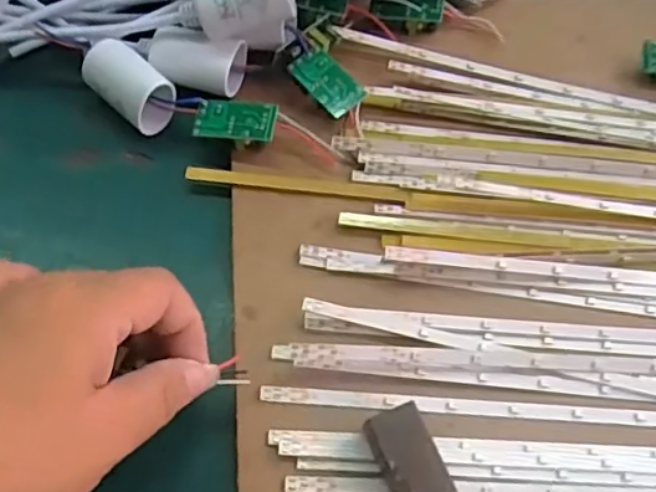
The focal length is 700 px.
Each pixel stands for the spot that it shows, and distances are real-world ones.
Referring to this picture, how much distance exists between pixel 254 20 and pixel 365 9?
0.083 meters

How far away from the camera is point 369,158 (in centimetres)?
33.3

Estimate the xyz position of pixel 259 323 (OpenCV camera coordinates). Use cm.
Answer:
(-2.9, 3.3, 29.3)

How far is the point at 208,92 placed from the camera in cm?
33.6

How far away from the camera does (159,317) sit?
236mm

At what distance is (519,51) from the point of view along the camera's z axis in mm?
384

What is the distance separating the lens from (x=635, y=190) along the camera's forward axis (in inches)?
13.26

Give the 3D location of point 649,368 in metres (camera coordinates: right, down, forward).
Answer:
(0.133, 0.051, 0.300)

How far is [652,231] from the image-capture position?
32.7cm

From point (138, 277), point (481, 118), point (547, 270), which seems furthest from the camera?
point (481, 118)

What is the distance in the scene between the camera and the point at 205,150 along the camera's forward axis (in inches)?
13.33

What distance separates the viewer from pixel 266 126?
32.5 cm

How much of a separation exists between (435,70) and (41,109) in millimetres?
201

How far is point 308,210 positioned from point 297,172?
0.071ft

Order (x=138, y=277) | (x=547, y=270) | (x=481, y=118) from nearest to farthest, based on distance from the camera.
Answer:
(x=138, y=277)
(x=547, y=270)
(x=481, y=118)

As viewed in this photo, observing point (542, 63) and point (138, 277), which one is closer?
point (138, 277)

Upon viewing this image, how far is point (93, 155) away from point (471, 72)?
0.644 ft

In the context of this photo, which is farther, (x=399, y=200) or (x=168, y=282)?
(x=399, y=200)

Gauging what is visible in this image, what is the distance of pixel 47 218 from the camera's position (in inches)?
12.40

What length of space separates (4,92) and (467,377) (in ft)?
0.864

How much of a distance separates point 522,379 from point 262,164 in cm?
15.1

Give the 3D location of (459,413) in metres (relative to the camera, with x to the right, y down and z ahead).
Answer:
(0.052, 0.067, 0.284)
